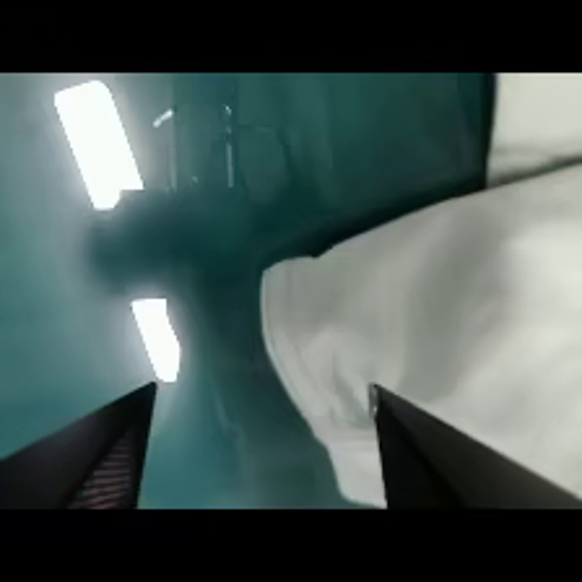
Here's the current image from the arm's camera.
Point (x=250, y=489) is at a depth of 244 mm.
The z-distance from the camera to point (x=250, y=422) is 234 mm.
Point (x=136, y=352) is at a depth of 221 mm.
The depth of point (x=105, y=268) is 210 mm.
